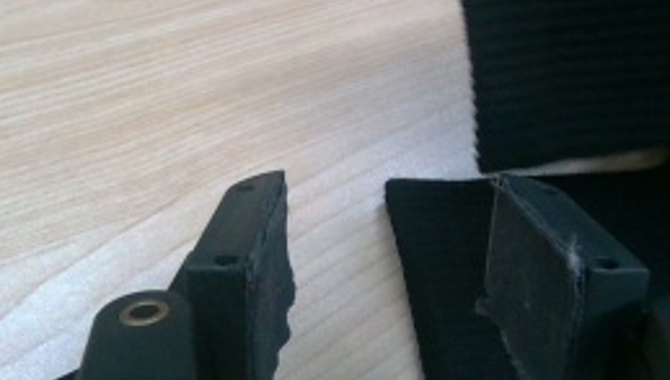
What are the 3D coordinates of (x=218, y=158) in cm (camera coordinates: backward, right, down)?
(-17.0, -3.5, -0.9)

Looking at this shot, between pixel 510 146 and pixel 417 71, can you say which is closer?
pixel 510 146

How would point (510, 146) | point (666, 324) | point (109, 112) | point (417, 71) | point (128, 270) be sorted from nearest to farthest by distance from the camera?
point (666, 324) < point (510, 146) < point (128, 270) < point (109, 112) < point (417, 71)

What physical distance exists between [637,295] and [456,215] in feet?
0.29

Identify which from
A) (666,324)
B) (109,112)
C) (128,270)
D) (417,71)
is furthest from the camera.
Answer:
(417,71)

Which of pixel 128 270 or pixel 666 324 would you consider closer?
pixel 666 324

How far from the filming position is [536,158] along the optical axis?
12.1 centimetres

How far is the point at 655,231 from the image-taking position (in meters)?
0.16

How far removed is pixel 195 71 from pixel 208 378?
13.2cm

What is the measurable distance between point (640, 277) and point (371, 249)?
9.1 centimetres

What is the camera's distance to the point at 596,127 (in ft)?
0.39

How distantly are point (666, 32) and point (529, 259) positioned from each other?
0.06 metres

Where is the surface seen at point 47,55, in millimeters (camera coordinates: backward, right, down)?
(-186, -95, -45)

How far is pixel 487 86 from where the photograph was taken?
0.12 m

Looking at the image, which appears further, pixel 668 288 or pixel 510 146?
pixel 668 288

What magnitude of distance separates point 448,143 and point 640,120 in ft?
0.23

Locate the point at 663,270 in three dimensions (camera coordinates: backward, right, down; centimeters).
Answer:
(-15.6, 9.2, 2.3)

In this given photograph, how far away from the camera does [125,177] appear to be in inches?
6.42

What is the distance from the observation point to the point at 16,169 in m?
0.16

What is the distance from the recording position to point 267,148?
17.4 cm

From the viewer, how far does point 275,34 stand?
0.658 ft

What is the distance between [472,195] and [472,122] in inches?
1.29

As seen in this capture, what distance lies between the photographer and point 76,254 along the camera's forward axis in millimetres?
149
